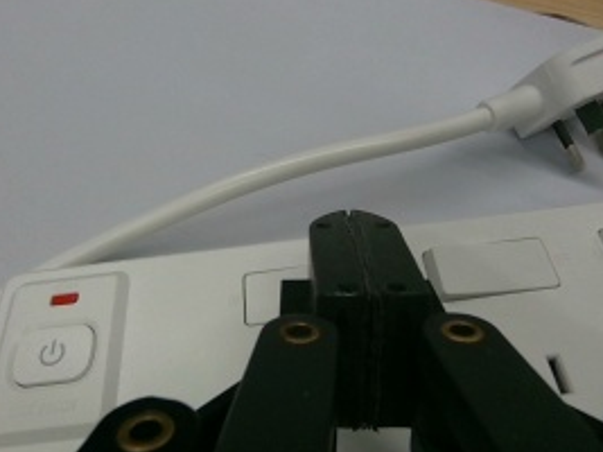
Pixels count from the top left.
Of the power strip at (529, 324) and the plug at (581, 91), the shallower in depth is the power strip.
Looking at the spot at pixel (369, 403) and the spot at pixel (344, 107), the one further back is the spot at pixel (344, 107).
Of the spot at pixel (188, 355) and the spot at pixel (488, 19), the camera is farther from the spot at pixel (488, 19).
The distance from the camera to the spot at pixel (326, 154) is 14.4 centimeters.
